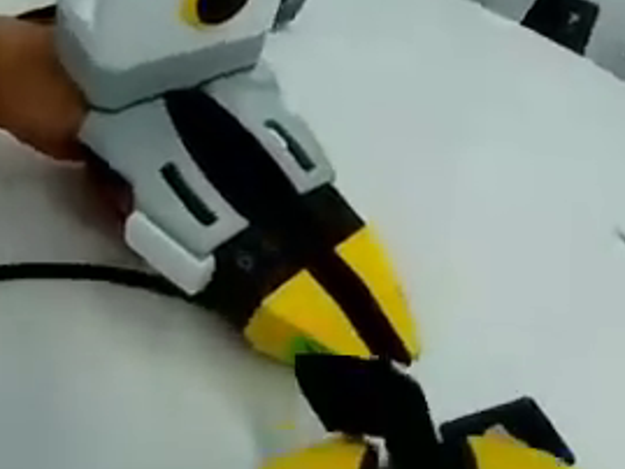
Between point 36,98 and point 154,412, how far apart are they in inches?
5.50

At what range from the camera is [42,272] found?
0.183 metres

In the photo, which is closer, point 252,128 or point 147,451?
point 147,451

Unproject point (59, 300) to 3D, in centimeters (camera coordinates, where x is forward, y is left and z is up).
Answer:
(17.5, 10.2, -2.7)

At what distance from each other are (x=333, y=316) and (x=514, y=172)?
0.809 feet

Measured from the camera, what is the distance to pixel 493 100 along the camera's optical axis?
489 mm

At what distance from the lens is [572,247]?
0.891ft

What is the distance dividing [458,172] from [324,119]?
106 millimetres

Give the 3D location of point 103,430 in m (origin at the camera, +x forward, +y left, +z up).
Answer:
(0.137, 0.069, -0.062)

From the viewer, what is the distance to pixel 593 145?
446 mm

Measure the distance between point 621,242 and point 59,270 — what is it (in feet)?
1.096

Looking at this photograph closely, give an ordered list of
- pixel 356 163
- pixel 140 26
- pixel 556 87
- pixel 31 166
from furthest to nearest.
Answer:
pixel 556 87
pixel 356 163
pixel 31 166
pixel 140 26

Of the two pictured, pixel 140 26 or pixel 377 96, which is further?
pixel 377 96

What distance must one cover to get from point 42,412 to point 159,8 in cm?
13.2

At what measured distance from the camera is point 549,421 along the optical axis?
163mm

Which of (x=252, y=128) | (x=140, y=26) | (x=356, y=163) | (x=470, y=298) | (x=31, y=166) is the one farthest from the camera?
(x=356, y=163)

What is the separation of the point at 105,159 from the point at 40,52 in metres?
0.078

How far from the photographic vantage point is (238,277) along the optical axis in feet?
0.499

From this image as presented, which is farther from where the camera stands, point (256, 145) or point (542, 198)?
point (542, 198)

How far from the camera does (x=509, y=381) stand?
180 mm

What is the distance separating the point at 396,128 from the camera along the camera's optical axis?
365 mm

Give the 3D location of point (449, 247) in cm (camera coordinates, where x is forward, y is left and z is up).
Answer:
(25.0, -7.2, -0.7)

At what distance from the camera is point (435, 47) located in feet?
2.100
